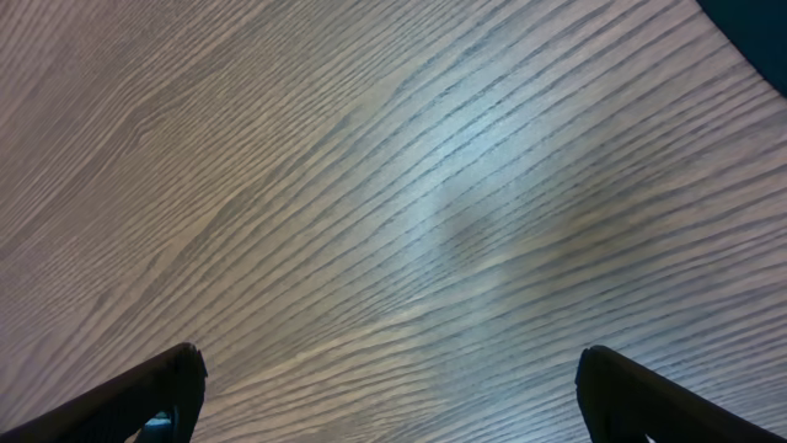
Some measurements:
Do the fingers need to come up or go down in the wrist cam's view to aim at the black fabric at x=750, y=20?

up

If the gripper moves 300 millimeters in the direction it points, is it still short of the black fabric at x=750, y=20, or not? True or false?

false

Lateral offset direction of the black fabric at x=750, y=20 relative to the TCP: left or right?

right

